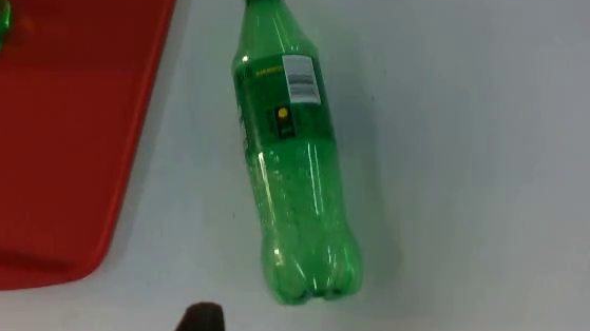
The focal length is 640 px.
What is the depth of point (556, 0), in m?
0.473
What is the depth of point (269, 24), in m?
0.433
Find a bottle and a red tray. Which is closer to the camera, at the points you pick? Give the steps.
Bottle: pixel (309, 247), depth ≈ 39.1 cm
Red tray: pixel (27, 132), depth ≈ 47.5 cm
Depths: 39.1 < 47.5
Closer: bottle
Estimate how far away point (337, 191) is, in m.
0.411
